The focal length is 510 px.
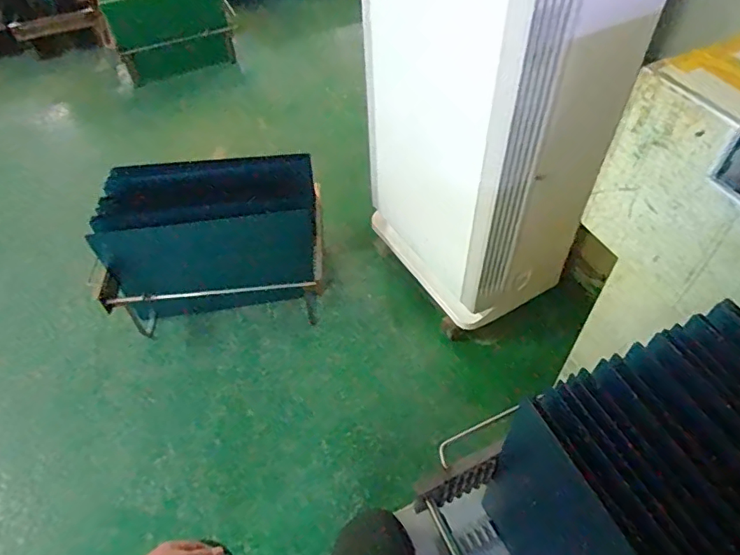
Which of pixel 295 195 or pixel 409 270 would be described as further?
pixel 409 270

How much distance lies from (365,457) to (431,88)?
108.2cm

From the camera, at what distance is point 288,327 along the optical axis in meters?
1.735

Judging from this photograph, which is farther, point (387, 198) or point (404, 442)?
point (387, 198)

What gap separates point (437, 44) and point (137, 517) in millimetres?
1487

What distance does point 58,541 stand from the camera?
1271 millimetres

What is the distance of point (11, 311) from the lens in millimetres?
1766

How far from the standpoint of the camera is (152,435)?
4.877 ft

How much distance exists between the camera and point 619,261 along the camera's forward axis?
2.624 feet

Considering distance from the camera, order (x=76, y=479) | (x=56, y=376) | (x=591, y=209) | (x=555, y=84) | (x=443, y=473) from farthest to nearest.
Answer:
(x=56, y=376) → (x=76, y=479) → (x=555, y=84) → (x=591, y=209) → (x=443, y=473)

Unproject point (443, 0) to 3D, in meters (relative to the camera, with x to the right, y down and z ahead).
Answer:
(0.191, -0.720, 1.330)

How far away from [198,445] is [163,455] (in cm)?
9.8

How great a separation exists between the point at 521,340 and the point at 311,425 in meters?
0.687

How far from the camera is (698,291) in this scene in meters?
0.669

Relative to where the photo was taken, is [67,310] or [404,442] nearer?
[404,442]

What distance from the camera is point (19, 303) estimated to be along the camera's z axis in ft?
5.880

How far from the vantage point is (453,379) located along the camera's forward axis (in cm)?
156.3

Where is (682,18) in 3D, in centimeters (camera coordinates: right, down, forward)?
(73.0, -60.5, 119.4)

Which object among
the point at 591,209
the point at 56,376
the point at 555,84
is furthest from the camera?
the point at 56,376

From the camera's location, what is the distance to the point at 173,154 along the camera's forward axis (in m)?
2.462

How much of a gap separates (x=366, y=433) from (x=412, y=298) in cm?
50.9

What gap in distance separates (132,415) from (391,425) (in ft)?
2.534

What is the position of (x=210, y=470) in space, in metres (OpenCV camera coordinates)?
(-0.441, 0.535, 1.413)
